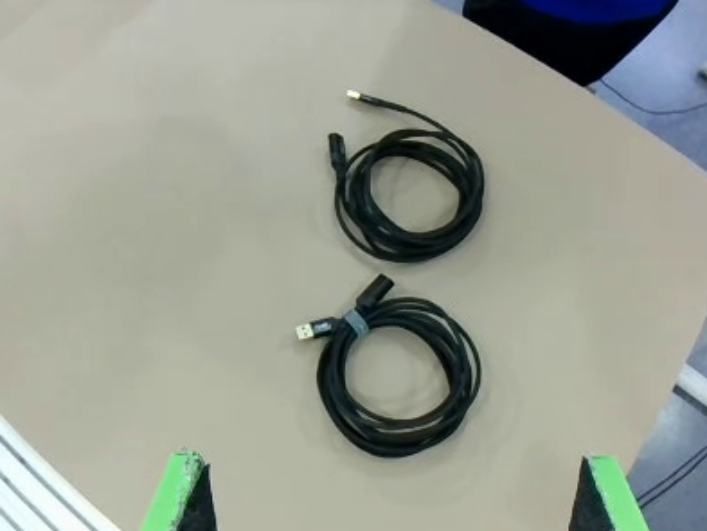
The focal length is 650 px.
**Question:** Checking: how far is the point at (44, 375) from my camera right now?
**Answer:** ~50.5 centimeters

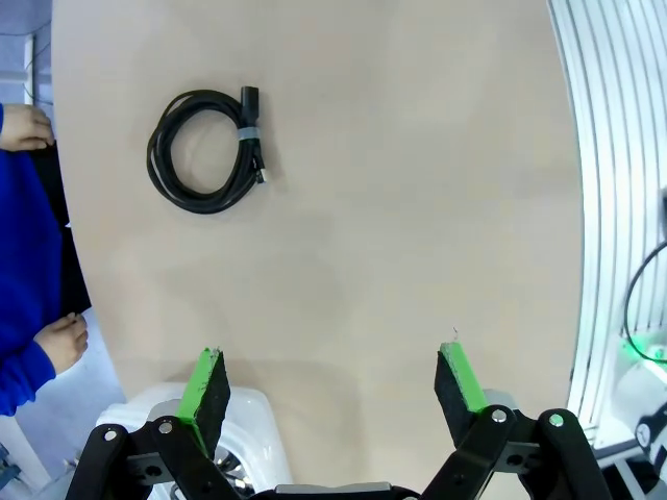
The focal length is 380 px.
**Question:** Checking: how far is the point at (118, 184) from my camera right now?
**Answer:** ~39.3 centimeters

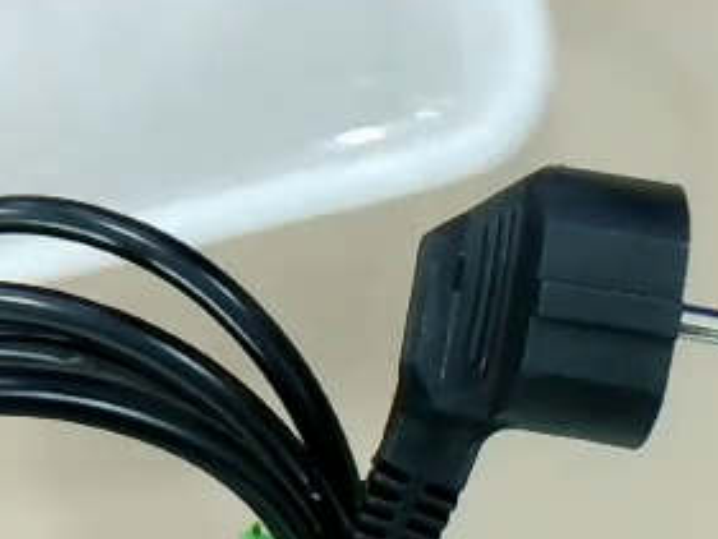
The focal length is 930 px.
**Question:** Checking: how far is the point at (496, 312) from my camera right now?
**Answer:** ~11.0 centimeters

